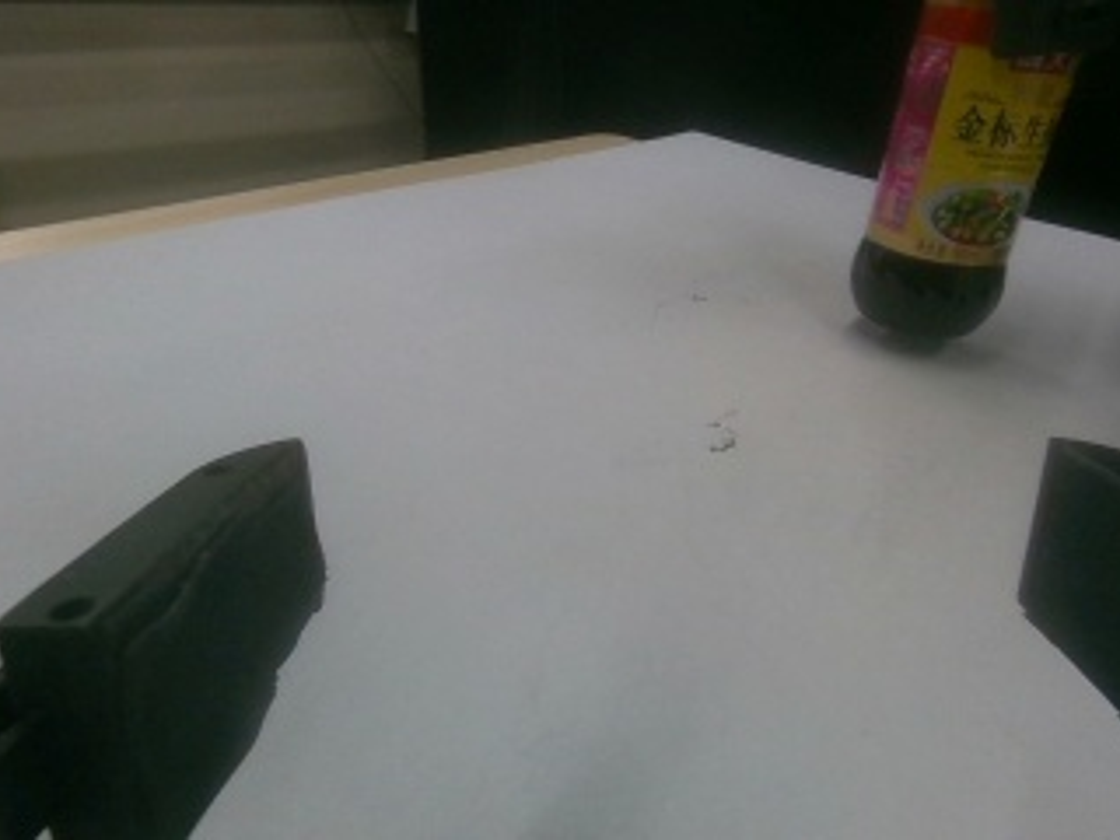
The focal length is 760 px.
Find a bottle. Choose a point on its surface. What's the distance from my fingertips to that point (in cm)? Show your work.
Where the fingertips would meet: pixel (656, 470), depth ≈ 11.4 cm
Bottle: pixel (981, 99), depth ≈ 28.1 cm
Ahead = object depth − fingertip depth = 28.1 − 11.4 = 16.7 cm
Right of the fingertips ≈ 13.5 cm
Down from the fingertips ≈ -12.7 cm
Straight-line distance = √(ahead² + right² + down²) = √(16.7² + 13.5² + (-12.7)²) = 24.9 cm
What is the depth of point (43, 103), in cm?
124.1
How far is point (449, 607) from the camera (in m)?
0.20
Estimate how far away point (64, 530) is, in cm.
20.7
